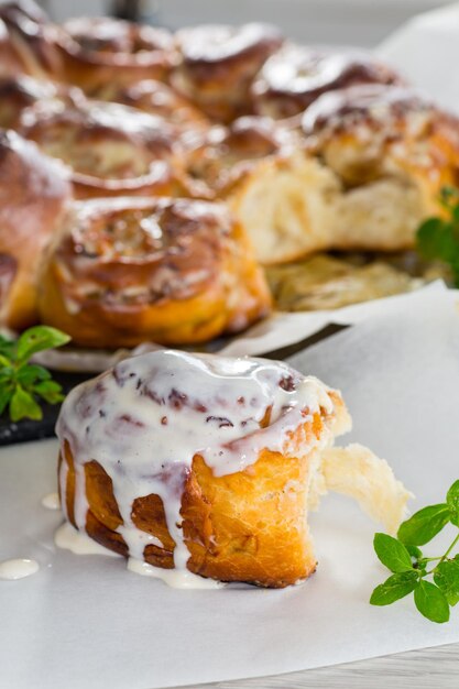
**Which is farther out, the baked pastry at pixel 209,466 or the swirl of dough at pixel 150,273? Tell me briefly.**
The swirl of dough is more distant.

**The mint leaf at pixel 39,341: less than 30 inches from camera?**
Yes.

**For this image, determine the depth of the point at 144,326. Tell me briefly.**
Looks like 24.4 inches.

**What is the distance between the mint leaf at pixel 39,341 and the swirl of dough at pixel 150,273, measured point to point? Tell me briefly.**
2.4 inches or so.

